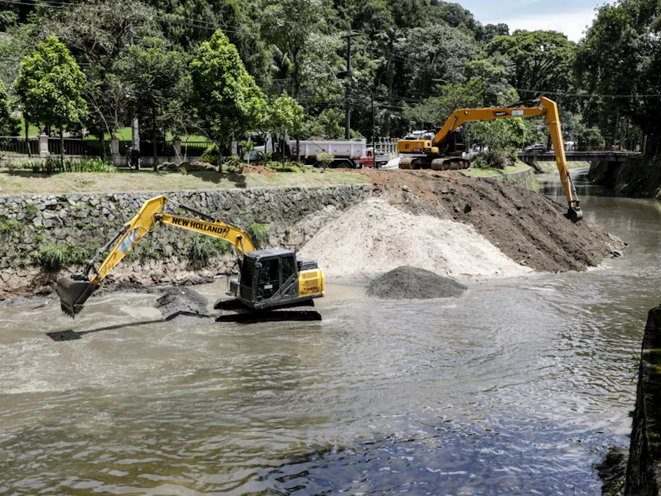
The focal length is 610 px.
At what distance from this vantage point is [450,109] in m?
54.9

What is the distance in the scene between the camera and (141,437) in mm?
10913

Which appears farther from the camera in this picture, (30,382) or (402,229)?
(402,229)

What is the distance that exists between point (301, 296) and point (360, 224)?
1068 cm

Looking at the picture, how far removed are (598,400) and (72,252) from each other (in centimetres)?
1766

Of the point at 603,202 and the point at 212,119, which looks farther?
the point at 603,202

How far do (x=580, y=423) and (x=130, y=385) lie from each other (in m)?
9.41

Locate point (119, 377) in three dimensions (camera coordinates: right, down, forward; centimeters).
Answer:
(-485, 298, 1387)

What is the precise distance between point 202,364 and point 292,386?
2.58 meters

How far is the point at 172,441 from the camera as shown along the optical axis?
35.4 feet

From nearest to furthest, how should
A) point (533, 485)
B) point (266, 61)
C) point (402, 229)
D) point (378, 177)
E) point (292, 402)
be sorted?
point (533, 485) < point (292, 402) < point (402, 229) < point (378, 177) < point (266, 61)

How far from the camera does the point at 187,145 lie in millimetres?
39816

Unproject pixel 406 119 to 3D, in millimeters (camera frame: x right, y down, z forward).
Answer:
(9000, -15191, 71715)

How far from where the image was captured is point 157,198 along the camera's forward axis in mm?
17608

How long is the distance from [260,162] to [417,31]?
5044cm

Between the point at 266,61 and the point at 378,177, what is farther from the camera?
the point at 266,61

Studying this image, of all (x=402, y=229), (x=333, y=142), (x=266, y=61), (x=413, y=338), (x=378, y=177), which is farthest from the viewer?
(x=266, y=61)

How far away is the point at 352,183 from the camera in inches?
1250

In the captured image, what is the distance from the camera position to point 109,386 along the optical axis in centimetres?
1334

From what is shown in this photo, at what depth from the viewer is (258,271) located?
683 inches

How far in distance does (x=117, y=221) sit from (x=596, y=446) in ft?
61.3

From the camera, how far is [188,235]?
969 inches

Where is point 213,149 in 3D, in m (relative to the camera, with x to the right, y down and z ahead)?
(-6.53, -5.51, 33.75)
